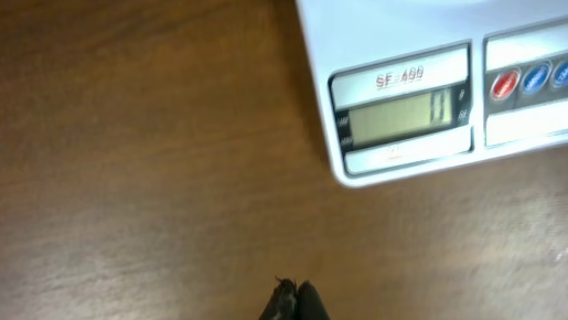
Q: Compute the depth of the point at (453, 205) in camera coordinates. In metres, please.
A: The point at (453, 205) has a depth from the camera of 0.207 m.
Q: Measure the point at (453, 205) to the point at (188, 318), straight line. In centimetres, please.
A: The point at (453, 205) and the point at (188, 318) sit about 18.6 cm from each other.
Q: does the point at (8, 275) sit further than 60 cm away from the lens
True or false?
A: false
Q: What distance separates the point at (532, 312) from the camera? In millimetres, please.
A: The camera sees the point at (532, 312) at a depth of 224 mm.
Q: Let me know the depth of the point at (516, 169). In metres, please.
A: The z-distance from the camera to the point at (516, 169) is 0.199 m.
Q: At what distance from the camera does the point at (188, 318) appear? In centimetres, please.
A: The z-distance from the camera to the point at (188, 318) is 23.9 cm.
